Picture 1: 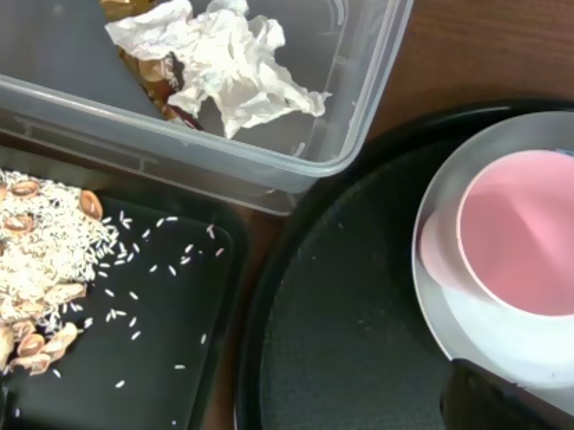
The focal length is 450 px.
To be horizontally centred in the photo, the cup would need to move left.
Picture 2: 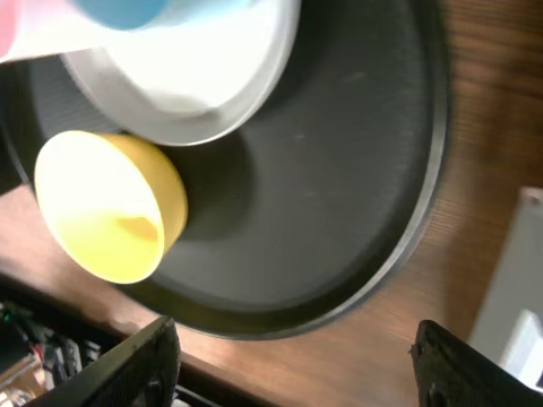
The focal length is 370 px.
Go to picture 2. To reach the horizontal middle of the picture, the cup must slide right.
